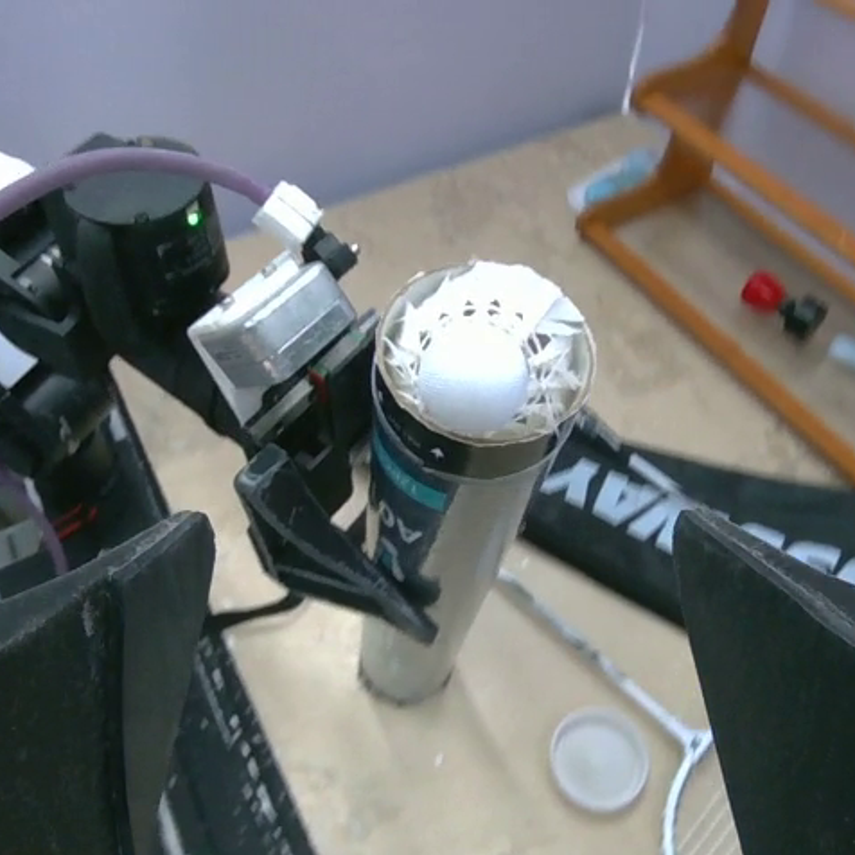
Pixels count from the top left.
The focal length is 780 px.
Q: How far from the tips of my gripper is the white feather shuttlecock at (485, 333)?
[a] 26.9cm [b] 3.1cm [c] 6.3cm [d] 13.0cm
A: c
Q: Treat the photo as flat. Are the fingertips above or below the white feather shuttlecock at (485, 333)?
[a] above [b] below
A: b
